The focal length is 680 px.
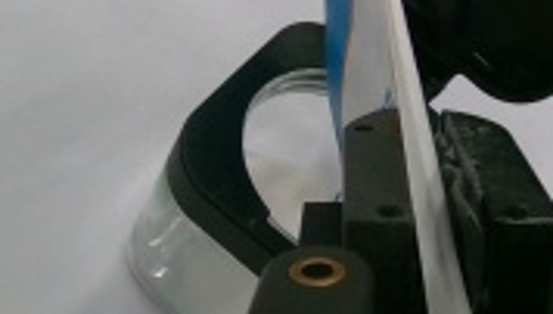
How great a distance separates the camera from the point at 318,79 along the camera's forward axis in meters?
0.197

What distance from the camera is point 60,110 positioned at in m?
0.250

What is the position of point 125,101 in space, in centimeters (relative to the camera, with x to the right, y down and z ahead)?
(-5.5, -2.1, 26.1)

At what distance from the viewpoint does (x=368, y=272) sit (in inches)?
2.94

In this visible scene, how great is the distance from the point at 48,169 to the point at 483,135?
6.66 inches

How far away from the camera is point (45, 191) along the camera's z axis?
235mm

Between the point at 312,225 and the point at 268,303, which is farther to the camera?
the point at 312,225

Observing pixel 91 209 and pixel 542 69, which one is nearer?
pixel 542 69

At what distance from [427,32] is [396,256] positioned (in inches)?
5.27

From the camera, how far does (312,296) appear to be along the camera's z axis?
0.233 ft

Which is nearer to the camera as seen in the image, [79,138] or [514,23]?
[514,23]

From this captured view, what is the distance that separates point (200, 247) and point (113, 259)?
60 millimetres

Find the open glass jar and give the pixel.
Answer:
(209, 237)

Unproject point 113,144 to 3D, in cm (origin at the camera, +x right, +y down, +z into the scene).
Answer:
(-5.8, -0.4, 25.1)

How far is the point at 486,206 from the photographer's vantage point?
85 mm

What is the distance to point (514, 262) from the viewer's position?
82mm

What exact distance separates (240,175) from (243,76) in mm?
31

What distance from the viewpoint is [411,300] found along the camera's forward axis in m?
0.084
